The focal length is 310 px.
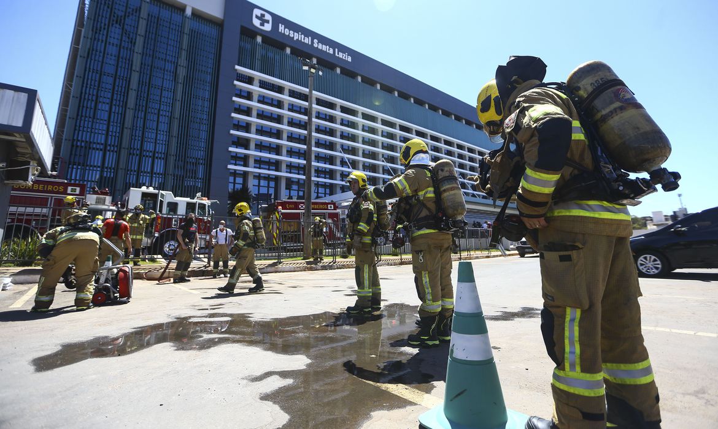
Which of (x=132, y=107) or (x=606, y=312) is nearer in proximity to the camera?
(x=606, y=312)

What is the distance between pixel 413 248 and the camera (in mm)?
3371

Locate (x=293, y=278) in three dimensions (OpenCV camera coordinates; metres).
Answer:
(-2.01, 1.95, 9.37)

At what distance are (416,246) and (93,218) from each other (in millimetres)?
12874

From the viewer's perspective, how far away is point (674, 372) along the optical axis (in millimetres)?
2213

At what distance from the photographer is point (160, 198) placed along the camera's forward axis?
1440 cm

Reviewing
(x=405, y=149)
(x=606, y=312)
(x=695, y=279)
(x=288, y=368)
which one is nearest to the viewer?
(x=606, y=312)

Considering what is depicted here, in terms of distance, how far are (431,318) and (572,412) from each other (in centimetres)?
185

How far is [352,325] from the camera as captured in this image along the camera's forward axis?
3.82 m

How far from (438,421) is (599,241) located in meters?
1.20

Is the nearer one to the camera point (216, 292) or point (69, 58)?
point (216, 292)

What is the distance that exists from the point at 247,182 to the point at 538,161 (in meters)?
39.5

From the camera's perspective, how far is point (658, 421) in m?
1.45

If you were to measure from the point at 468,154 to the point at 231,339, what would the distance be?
72.1 metres

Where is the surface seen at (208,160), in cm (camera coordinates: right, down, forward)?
(-1722, -621, 3522)

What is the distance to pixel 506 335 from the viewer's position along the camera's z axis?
3.28 meters

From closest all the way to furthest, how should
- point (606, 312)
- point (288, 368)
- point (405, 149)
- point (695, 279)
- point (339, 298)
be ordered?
point (606, 312), point (288, 368), point (405, 149), point (339, 298), point (695, 279)

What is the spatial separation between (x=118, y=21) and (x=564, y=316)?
46.8m

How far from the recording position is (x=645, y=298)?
4824 mm

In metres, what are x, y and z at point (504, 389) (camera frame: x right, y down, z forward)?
(0.97, 1.17, 2.05)

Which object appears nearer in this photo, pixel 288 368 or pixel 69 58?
pixel 288 368

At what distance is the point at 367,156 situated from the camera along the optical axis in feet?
174

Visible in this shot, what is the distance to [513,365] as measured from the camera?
2.46m
